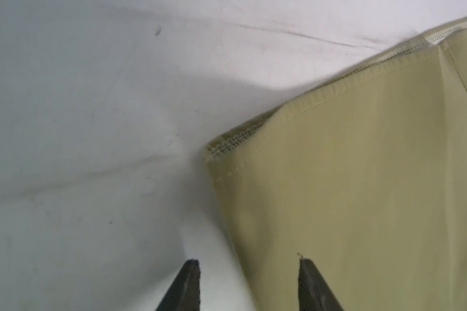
Prompt: How far should I advance the hand so its fingertips are level with the cloth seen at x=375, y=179?
Response: In the gripper's forward direction, the gap from the tips to the cloth measures 68 mm.

Prompt: Is the target, the cloth, left or right of where the fingers are?
Response: Aligning the TCP with the cloth requires a shift to the right.

